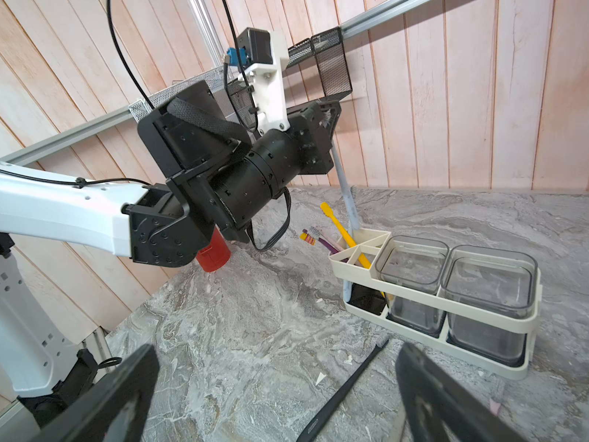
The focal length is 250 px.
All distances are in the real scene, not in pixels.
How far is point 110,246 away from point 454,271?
38.8cm

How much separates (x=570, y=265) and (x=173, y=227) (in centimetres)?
53.6

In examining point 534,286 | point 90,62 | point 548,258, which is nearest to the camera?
point 534,286

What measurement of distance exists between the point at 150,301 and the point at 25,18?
2.277 ft

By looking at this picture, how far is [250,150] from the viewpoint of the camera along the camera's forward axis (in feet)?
0.763

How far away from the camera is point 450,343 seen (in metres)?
0.346

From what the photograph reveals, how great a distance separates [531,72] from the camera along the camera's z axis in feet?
1.484

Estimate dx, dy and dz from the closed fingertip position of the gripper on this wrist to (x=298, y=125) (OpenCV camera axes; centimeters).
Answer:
(0.9, -14.3, 16.1)

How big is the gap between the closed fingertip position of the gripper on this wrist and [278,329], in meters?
0.399

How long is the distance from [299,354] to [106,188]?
35.7 centimetres

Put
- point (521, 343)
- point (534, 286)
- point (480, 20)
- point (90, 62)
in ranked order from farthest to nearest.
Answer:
1. point (90, 62)
2. point (480, 20)
3. point (521, 343)
4. point (534, 286)

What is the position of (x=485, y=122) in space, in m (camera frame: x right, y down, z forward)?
(0.387, -0.188, 0.529)

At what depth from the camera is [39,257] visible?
0.561 metres

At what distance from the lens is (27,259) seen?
54.6 centimetres

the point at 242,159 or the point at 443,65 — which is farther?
the point at 443,65

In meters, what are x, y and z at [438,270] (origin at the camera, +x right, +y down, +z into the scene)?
(0.181, 0.058, 0.326)

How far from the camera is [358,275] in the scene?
370mm

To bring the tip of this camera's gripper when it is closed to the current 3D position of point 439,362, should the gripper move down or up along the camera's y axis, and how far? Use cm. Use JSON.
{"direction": "down", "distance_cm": 12.6}

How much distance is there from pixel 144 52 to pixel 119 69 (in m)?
0.089

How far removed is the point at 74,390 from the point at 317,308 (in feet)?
1.327

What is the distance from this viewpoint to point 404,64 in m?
0.564

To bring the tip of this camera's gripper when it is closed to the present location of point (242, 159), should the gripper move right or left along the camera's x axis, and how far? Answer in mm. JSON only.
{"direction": "left", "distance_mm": 45}

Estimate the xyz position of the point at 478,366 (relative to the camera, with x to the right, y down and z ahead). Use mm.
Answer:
(229, 169, 327)

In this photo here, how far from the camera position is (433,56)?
0.524 meters

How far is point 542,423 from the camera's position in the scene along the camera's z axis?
27.2cm

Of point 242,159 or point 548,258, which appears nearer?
point 242,159
